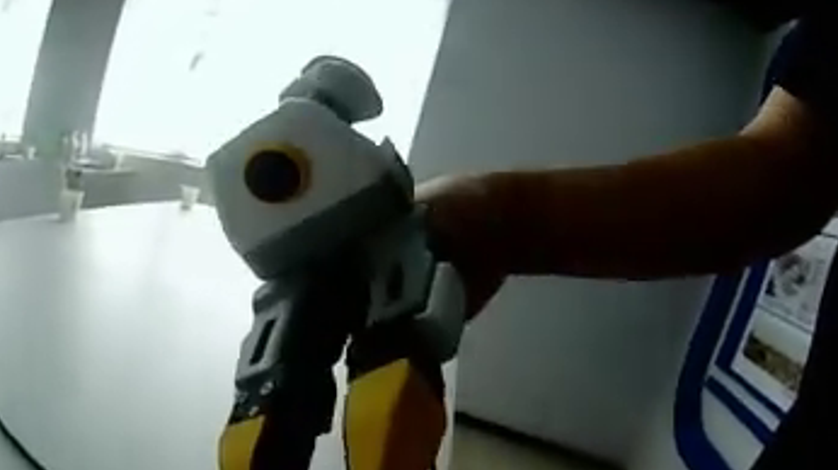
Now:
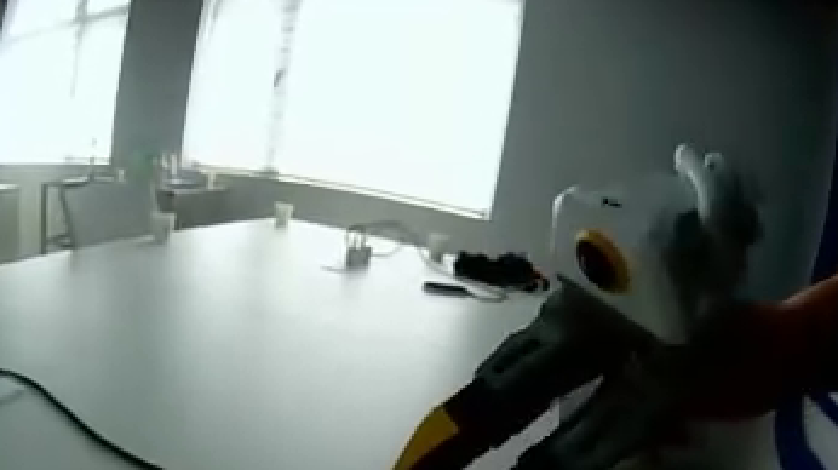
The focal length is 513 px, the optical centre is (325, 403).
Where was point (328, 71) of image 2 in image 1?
[245, 57]
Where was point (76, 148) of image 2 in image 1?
out of view
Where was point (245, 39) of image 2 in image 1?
[168, 21]
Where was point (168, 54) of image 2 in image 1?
[89, 32]
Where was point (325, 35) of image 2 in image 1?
[247, 21]
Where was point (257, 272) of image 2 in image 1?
[160, 252]
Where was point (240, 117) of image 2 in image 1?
[153, 99]
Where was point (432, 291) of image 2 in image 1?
hidden
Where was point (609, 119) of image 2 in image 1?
[522, 119]
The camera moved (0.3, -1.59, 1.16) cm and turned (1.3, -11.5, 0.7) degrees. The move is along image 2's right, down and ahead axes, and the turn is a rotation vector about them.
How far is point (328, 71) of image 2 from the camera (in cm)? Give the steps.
Same point in image 1: (245, 57)
Lens distortion: too large to triangulate
Estimated depth ≈ 240.0 cm
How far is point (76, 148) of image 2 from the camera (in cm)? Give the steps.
Same point in image 1: out of view, so can't triangulate
Estimated depth ≈ 332.2 cm
